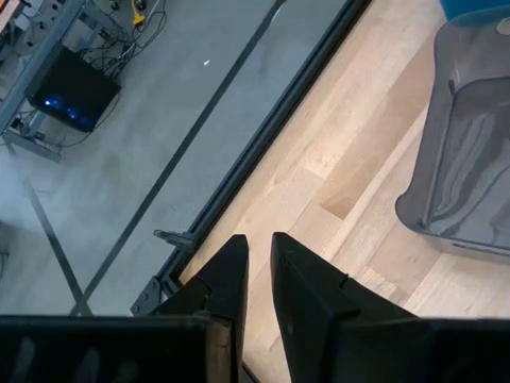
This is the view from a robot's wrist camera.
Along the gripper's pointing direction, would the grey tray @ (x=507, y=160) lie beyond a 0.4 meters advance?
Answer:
No.
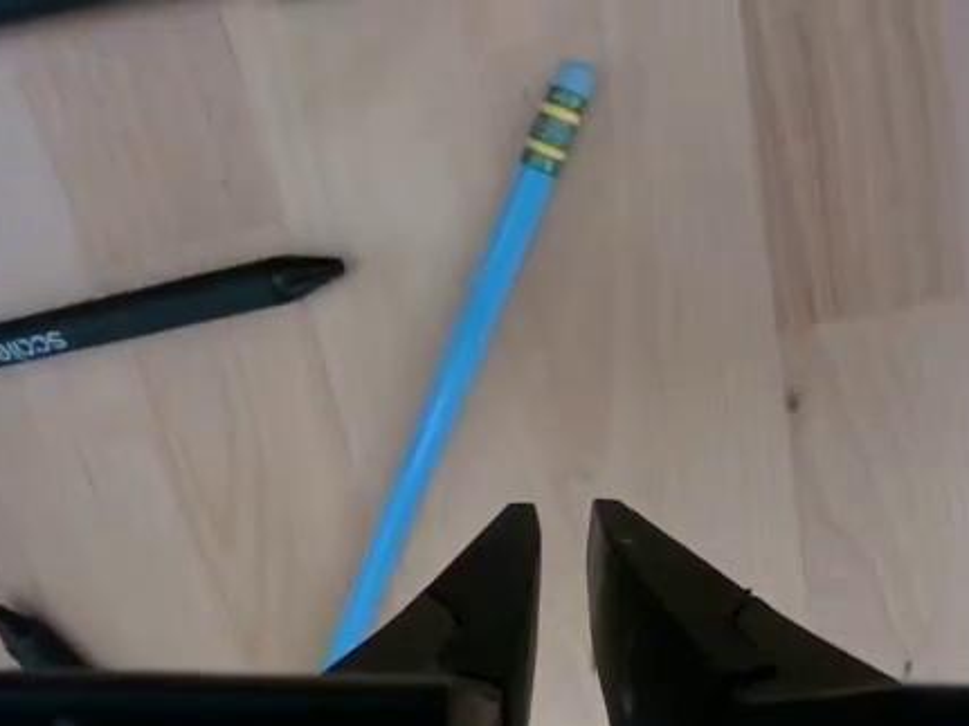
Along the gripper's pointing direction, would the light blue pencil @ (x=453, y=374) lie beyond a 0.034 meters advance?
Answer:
Yes.
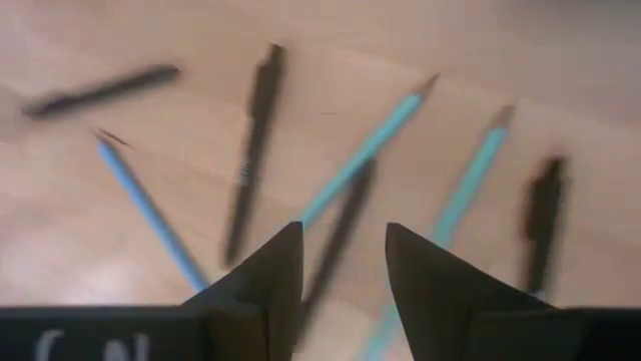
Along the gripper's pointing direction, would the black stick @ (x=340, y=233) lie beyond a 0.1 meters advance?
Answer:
No.
